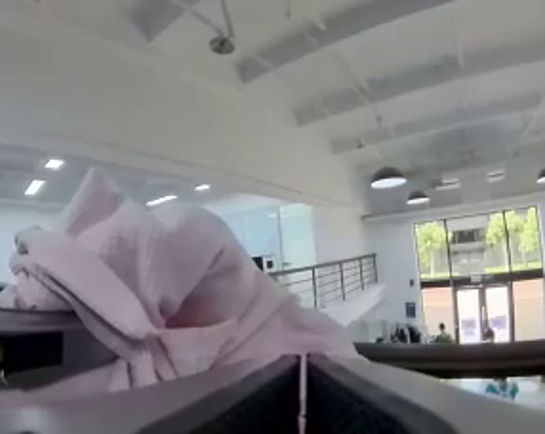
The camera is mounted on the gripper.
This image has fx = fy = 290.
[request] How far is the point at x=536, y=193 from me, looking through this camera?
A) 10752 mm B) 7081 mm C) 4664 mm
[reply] C
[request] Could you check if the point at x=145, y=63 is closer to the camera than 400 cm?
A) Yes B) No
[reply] A
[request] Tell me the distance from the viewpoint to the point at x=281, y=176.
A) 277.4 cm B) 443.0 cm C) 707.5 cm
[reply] B
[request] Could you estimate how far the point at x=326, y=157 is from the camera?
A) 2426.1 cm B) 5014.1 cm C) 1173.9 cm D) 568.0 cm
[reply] D
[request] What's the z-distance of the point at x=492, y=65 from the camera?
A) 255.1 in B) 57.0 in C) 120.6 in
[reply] C
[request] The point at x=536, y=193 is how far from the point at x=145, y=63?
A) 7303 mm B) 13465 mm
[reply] A
